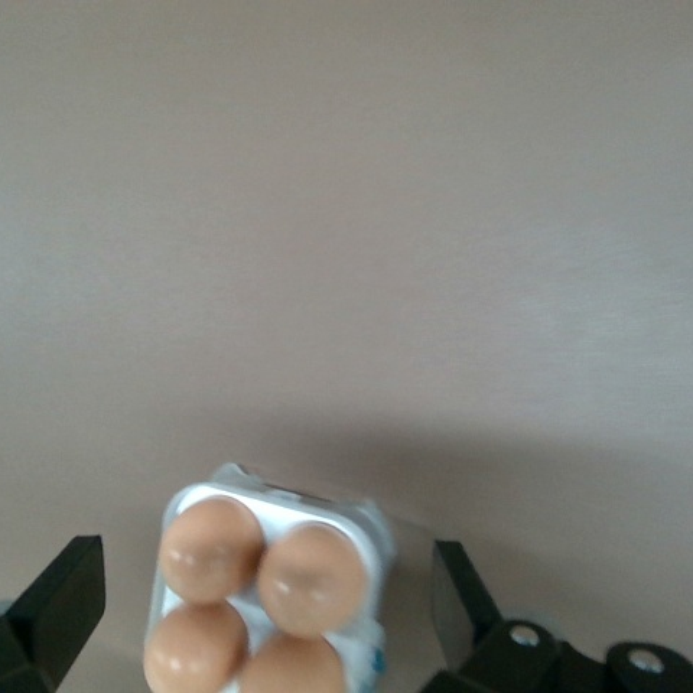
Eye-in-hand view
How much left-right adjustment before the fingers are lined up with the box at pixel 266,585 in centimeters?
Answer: From here, 0.4 centimeters left.
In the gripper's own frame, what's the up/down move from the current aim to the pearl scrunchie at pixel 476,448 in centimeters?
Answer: I can't answer that: there isn't a pearl scrunchie in the photo.
